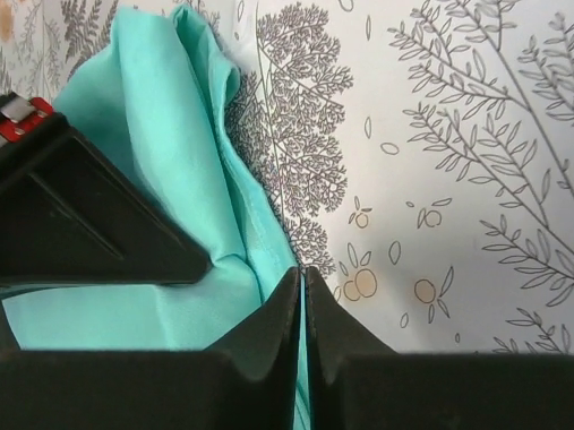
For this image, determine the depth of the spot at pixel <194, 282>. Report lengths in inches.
7.7 inches
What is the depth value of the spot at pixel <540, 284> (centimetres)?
13.4 centimetres
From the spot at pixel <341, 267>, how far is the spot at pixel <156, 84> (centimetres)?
10.9 centimetres
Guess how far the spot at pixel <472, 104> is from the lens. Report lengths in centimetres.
14.3 centimetres
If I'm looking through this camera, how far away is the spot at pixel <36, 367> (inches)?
1.3 inches
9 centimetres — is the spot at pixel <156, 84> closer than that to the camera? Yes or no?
no
